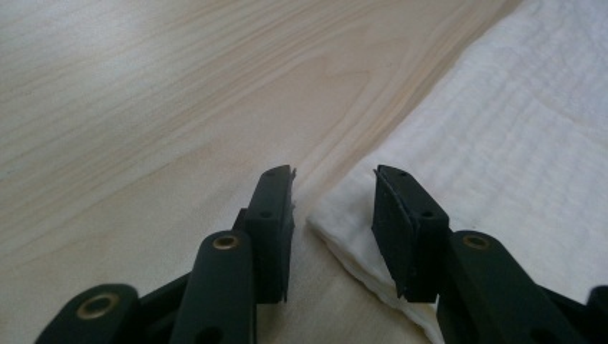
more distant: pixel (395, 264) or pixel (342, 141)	pixel (342, 141)
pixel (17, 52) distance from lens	12.9 cm
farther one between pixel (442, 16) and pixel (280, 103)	pixel (442, 16)
